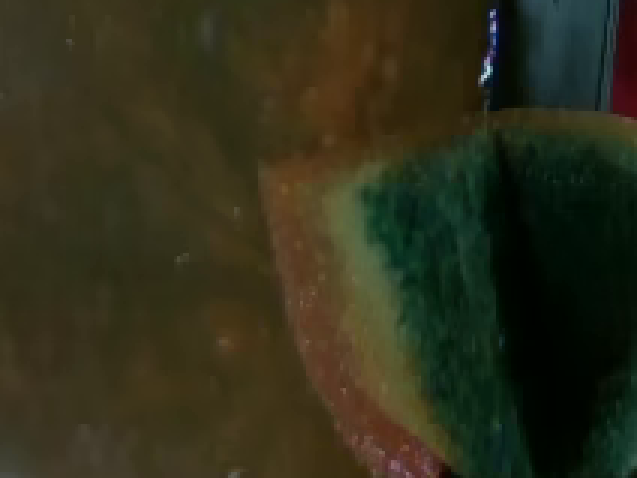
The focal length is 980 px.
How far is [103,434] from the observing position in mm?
167

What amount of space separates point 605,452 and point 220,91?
0.326 feet

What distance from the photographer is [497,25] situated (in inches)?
6.05

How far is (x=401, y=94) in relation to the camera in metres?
0.159

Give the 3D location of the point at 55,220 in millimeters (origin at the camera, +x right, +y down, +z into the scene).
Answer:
(-38, -3, 161)

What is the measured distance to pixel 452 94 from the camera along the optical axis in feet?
0.521

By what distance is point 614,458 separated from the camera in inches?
2.96

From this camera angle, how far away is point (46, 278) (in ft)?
0.532

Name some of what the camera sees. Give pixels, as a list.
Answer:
- sponge (545,314)

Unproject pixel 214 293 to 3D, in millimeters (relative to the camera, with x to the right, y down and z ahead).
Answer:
(-15, 8, 164)

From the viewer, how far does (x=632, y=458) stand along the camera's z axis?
0.075 metres

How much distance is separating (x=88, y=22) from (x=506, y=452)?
0.106 metres

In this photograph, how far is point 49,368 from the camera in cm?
16.5
